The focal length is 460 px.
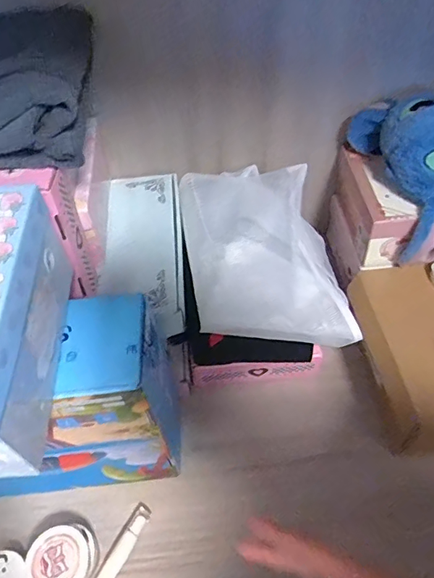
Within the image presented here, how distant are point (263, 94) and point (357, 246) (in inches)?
10.40

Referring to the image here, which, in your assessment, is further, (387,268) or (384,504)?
(387,268)

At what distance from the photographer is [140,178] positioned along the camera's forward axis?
2.346 feet

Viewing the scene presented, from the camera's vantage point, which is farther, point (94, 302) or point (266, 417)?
point (266, 417)

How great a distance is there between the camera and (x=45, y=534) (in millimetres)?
549

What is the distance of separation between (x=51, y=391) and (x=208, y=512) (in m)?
0.31

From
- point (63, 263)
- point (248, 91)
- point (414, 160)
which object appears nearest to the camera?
point (63, 263)

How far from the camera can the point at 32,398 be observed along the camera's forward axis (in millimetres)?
353

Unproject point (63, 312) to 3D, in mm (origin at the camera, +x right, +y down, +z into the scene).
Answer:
(-146, 22, 439)

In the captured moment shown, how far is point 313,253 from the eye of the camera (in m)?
0.66

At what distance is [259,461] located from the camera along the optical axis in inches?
24.38

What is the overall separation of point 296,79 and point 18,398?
21.47 inches

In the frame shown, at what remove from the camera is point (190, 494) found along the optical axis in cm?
60.6

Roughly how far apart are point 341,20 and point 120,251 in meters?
0.41

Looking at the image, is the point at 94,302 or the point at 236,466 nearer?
the point at 94,302

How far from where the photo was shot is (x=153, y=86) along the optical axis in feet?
2.09

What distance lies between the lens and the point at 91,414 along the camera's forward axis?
429 mm

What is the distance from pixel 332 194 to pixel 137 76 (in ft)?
1.20

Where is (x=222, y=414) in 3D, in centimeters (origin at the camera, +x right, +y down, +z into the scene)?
(0.8, 17.3, 64.6)

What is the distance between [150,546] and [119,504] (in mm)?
66

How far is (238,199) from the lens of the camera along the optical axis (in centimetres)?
67.7

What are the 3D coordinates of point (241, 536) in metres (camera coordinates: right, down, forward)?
(0.029, 0.299, 0.573)

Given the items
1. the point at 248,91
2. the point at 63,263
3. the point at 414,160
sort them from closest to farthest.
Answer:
the point at 63,263 < the point at 414,160 < the point at 248,91
